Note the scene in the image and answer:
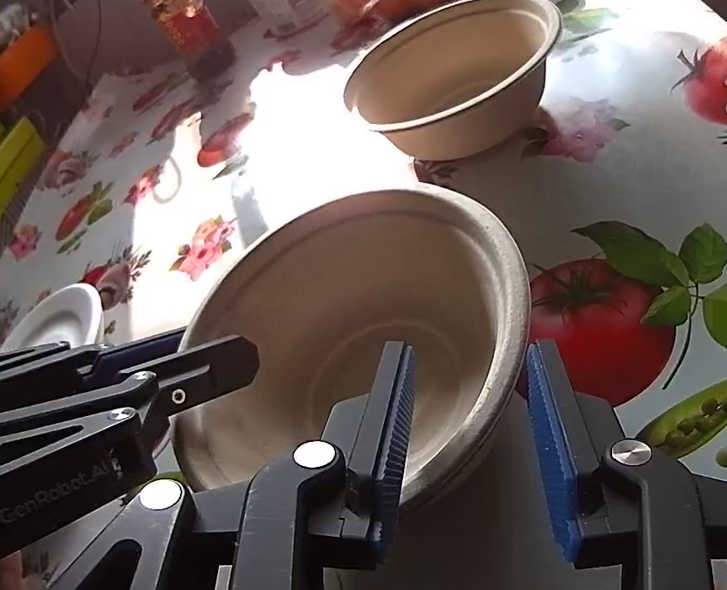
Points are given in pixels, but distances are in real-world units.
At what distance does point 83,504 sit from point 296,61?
46.6cm

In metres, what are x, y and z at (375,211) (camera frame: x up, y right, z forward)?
(0.031, 0.004, 0.191)

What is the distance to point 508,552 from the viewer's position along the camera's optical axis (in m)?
0.15

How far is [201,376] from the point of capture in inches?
6.49

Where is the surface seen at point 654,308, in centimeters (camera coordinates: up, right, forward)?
(-0.8, 10.8, 17.1)

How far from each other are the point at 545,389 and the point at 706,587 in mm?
54

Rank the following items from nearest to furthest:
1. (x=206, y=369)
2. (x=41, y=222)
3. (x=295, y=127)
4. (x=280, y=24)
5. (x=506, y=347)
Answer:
(x=506, y=347) < (x=206, y=369) < (x=295, y=127) < (x=280, y=24) < (x=41, y=222)

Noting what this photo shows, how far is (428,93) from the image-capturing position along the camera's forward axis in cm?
30.3

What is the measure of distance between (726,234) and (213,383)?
0.20 metres

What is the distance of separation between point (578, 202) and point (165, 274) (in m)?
0.28

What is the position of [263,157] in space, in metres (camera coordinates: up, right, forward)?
(0.102, -0.079, 0.379)

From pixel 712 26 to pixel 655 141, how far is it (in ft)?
0.32

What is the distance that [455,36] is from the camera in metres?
0.29

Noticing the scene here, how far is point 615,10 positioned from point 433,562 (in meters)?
0.35

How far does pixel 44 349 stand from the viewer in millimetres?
188

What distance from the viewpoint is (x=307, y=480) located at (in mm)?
77

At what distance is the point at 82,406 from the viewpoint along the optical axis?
128 millimetres

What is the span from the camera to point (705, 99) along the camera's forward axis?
20.9 centimetres

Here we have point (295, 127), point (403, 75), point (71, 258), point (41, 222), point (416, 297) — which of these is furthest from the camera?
point (41, 222)

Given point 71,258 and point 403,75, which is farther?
point 71,258

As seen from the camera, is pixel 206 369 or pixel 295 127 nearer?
pixel 206 369

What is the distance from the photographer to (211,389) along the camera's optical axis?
16.7 cm

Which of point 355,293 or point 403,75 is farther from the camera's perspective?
point 403,75
